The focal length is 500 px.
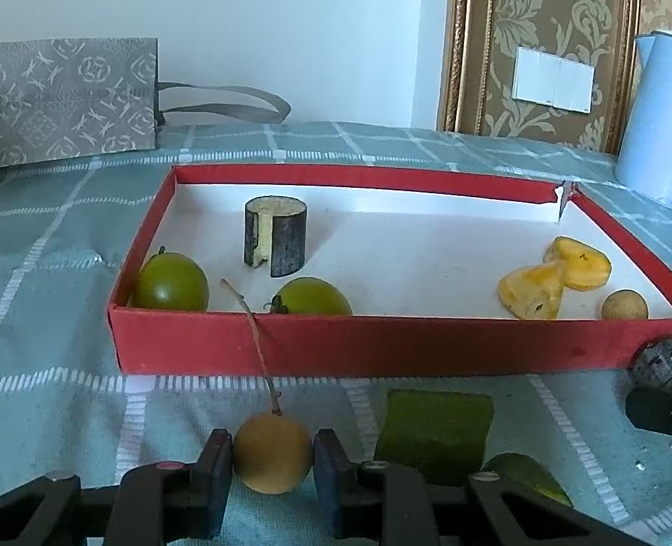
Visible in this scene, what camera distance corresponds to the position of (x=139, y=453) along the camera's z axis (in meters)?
0.162

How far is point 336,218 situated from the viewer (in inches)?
13.98

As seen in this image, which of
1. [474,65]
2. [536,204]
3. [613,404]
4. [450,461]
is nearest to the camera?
[450,461]

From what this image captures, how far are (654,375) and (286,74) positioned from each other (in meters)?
0.710

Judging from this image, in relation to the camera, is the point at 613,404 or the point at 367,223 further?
the point at 367,223

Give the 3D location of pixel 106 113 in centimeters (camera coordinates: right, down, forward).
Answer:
(-22.3, -16.5, 44.9)

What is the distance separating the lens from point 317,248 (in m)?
0.312

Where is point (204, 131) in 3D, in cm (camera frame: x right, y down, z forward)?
(-15.2, -17.0, 56.6)

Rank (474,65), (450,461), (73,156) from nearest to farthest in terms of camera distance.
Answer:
(450,461) < (73,156) < (474,65)

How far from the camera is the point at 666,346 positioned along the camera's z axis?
0.208m

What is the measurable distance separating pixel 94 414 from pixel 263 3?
0.717 meters

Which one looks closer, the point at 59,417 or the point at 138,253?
the point at 59,417

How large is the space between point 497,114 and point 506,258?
21.33 inches

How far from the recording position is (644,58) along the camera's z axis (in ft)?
1.809

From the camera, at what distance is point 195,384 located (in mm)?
199

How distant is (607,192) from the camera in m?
0.544

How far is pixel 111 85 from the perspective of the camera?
442 mm

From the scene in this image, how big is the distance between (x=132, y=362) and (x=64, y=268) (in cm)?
11.5

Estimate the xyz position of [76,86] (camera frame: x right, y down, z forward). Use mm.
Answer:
(-250, -192, 427)

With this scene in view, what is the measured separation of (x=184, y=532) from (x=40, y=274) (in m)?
0.229

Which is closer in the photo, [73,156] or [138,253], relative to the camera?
[138,253]

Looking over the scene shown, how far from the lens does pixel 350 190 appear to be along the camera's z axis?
0.368 metres

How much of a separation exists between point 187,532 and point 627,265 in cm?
33.3
